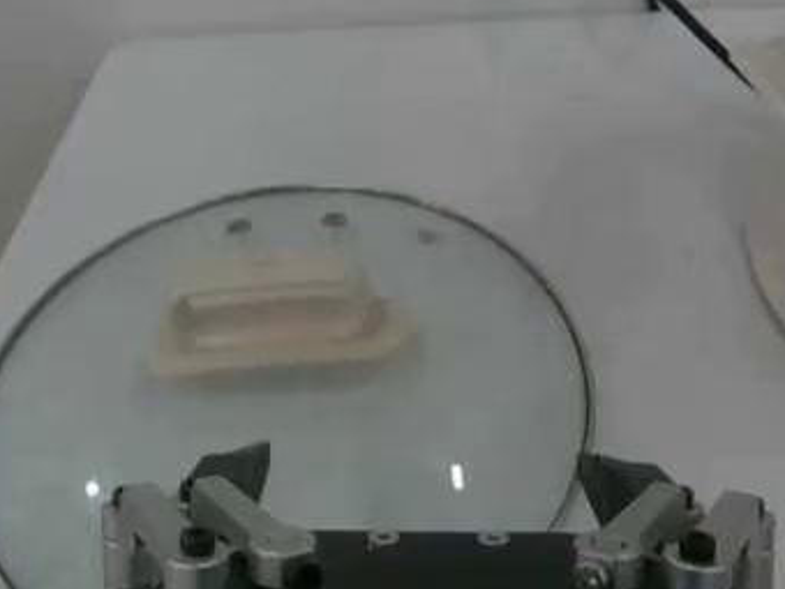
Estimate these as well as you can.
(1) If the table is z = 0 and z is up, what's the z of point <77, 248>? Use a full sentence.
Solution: Point <77, 248> is 0.0 in above the table.
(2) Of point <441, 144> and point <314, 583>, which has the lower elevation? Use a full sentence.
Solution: Of point <441, 144> and point <314, 583>, point <441, 144> is lower.
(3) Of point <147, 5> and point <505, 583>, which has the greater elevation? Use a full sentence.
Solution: The one that's higher is point <505, 583>.
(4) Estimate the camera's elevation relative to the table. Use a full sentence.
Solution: The camera is 11.2 in above the table.
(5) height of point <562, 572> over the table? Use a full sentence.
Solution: Point <562, 572> is 6.3 in above the table.
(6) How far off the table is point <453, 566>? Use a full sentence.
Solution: Point <453, 566> is 6.3 in above the table.
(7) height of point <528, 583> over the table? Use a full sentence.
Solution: Measured up from the table, point <528, 583> is at 6.3 in.
